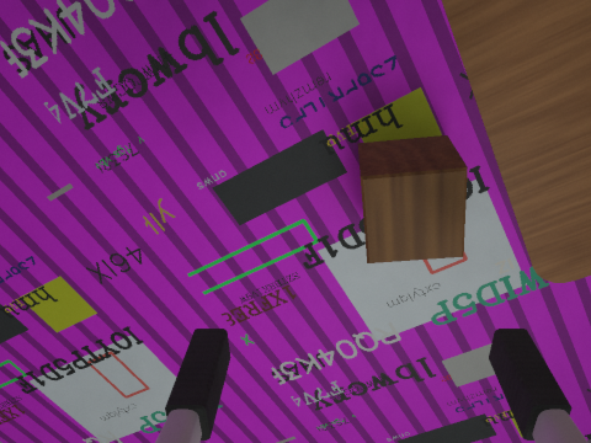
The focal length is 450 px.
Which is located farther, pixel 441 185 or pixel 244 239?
pixel 244 239

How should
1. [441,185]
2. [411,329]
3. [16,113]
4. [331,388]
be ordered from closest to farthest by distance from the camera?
[441,185] < [16,113] < [411,329] < [331,388]

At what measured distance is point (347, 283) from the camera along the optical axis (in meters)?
0.21

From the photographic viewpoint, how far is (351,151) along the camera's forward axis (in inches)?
6.95

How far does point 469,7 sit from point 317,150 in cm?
7.3

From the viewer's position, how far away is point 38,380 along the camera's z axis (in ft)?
0.85

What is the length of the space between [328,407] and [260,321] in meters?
0.07

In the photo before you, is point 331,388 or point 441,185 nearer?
point 441,185

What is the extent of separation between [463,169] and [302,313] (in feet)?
0.36

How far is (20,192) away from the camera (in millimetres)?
200

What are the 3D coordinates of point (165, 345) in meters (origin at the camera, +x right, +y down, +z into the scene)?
(-0.066, 0.063, 0.237)

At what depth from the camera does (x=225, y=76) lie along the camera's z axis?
168mm

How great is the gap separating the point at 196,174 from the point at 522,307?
0.16 metres

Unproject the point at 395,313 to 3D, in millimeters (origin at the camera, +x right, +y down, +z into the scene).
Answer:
(48, 44, 213)

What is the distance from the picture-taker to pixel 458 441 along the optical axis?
25.4cm

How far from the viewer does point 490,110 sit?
0.16 meters

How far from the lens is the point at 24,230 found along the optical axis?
210 millimetres
